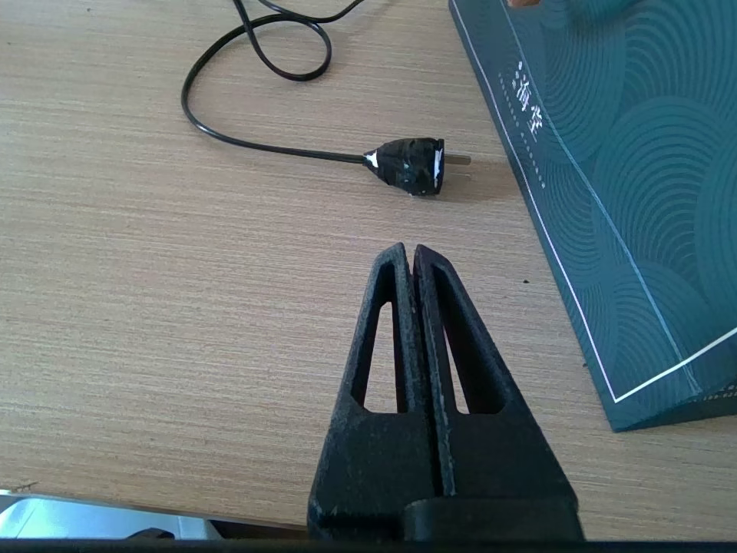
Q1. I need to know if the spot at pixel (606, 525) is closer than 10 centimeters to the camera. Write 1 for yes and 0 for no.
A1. 0

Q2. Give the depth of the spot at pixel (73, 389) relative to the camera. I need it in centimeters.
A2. 22.2

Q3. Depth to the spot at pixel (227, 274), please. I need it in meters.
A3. 0.250

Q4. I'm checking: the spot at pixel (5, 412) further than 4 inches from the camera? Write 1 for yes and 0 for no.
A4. 1

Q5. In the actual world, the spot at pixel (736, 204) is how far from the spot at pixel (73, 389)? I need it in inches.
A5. 10.3

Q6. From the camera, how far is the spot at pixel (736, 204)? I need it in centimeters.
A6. 13.8

